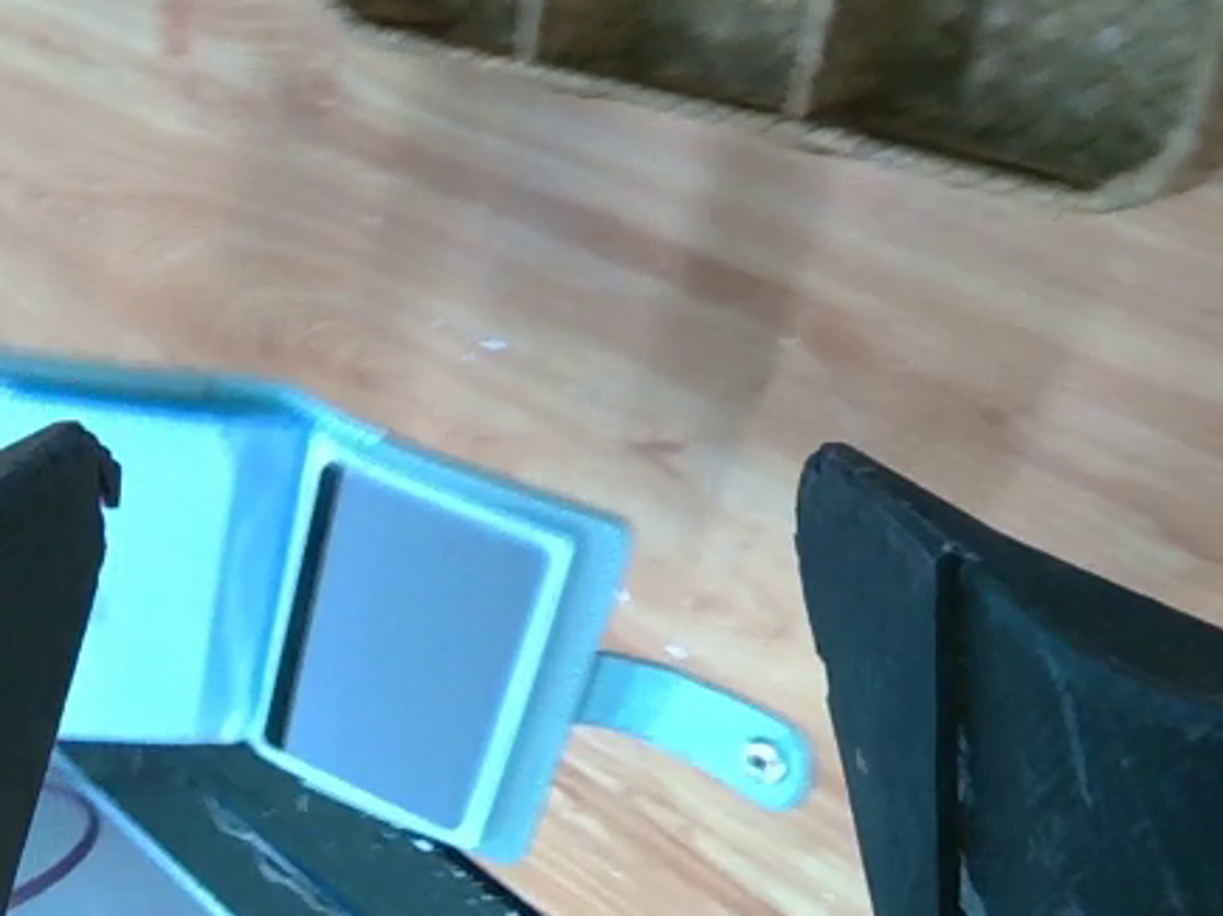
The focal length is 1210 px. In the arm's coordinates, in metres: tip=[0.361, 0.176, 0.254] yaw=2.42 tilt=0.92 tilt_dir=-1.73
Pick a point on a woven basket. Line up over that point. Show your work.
Woven basket: at (917, 35)
Where the gripper would land: (969, 274)
Error right in the picture ≈ -0.016 m
Error up in the picture ≈ 0.066 m
Picture right, in the arm's axes = (cos(yaw), sin(yaw)) = (cos(2.42), sin(2.42)) = (-0.751, 0.661)
Picture up, in the arm's axes = (-sin(yaw), cos(yaw)) = (-0.661, -0.751)
Move = error right * picture right + error up * picture up = -0.016 * (-0.751, 0.661) + 0.066 * (-0.661, -0.751) = (-0.032, -0.060) m
New position = tip + move = (0.361, 0.176) + (-0.032, -0.060) = (0.329, 0.116) m
Length of the move = sqrt((-0.032)^2 + (-0.060)^2) = 0.068 m
Already lined up (within 0.02 m)? 0.068 >= 0.02, so no
